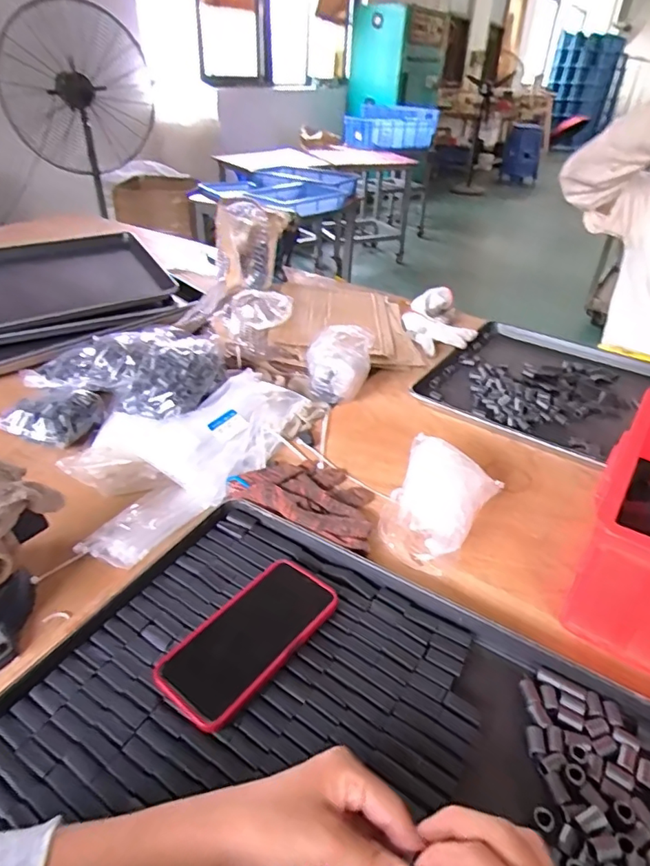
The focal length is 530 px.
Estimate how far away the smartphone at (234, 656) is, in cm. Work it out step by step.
Opposite edges: (311, 574), (176, 709)
Real size across the view ≈ 17.5 cm
Apparent size = √((311 - 176)² + (709 - 574)²) = 191 px
Distance = focal length · real size / apparent size = 530 · 17.5 / 191 = 48.6 cm
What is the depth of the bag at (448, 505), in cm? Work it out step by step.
Opposite edges: (465, 454), (394, 556)
Real size across the view ≈ 14.7 cm
Apparent size = √((465 - 394)² + (556 - 454)²) = 124 px
Distance = focal length · real size / apparent size = 530 · 14.7 / 124 = 62.8 cm
